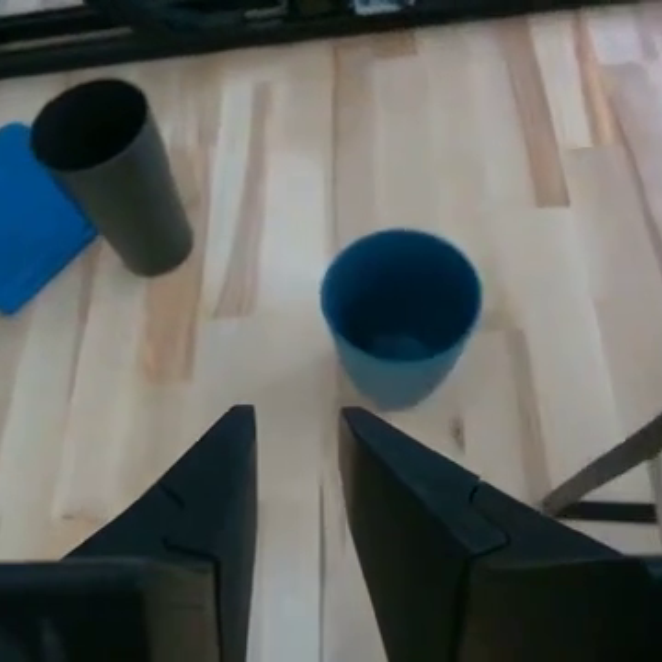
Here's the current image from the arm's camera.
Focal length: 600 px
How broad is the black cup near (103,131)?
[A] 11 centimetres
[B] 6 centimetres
B
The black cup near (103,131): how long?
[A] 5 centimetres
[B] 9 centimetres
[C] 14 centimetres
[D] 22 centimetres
C
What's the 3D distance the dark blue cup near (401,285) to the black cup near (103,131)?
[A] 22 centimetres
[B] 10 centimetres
A
